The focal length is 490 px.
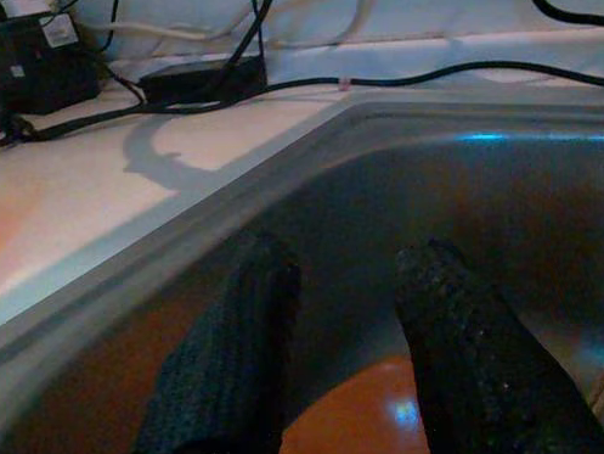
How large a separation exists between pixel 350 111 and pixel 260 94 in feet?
0.423

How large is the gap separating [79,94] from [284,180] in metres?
0.452

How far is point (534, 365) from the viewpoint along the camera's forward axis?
63mm

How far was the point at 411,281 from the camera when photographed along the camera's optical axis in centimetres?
8.9

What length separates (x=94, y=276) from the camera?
0.780 ft

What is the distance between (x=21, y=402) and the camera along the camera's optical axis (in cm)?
17.6

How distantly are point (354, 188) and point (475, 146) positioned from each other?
8.7 centimetres

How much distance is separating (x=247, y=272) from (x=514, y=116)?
0.977ft

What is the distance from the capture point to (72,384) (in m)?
0.192

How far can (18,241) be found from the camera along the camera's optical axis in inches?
11.60

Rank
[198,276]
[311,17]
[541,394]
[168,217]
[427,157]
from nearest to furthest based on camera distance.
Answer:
[541,394]
[198,276]
[168,217]
[427,157]
[311,17]

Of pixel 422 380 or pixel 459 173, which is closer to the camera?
pixel 422 380

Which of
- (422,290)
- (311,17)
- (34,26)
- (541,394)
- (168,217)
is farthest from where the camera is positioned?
(34,26)

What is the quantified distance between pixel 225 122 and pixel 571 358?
336 millimetres

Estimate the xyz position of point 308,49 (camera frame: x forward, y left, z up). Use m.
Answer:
(0.479, -0.006, 0.176)

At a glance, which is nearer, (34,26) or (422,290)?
(422,290)

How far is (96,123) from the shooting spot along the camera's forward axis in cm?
51.0

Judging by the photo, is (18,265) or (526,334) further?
(18,265)

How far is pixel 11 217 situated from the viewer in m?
0.332

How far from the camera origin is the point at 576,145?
29.3 cm

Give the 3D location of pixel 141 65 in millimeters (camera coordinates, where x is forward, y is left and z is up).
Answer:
(620, 203, 205)

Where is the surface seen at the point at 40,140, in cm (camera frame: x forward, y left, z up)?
(50.2, 26.7, 8.8)

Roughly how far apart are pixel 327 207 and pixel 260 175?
1.88 inches
